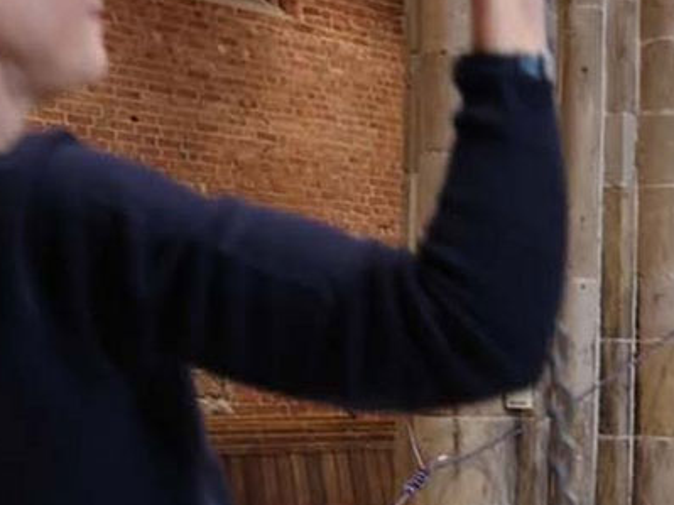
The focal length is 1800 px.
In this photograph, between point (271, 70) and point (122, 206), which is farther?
point (271, 70)

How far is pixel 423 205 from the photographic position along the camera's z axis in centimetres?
586

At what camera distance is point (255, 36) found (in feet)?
47.5

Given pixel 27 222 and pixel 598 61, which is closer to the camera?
pixel 27 222

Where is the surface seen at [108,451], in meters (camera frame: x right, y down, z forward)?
(-0.12, 0.11, 0.98)

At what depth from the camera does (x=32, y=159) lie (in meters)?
0.98

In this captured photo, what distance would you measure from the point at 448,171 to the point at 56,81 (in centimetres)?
26

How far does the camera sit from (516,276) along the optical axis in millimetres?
950

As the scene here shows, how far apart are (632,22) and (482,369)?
5379mm

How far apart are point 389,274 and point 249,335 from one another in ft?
0.26

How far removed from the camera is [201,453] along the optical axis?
1064 mm

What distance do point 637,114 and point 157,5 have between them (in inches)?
314

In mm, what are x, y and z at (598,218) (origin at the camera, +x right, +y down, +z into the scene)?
(873, -114, 5963)

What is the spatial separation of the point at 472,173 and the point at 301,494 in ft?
29.9

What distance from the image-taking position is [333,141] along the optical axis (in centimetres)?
1517

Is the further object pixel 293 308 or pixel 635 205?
pixel 635 205

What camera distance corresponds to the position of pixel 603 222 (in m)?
6.04

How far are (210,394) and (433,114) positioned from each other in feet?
26.3

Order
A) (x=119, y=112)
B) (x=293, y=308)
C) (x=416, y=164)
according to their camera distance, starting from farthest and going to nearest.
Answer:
(x=119, y=112) → (x=416, y=164) → (x=293, y=308)

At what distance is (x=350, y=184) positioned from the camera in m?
15.3

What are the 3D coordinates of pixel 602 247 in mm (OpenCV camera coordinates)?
(893, -19, 6023)

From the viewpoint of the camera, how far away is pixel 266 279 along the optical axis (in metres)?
0.93

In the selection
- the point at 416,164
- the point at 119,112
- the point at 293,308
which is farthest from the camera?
the point at 119,112
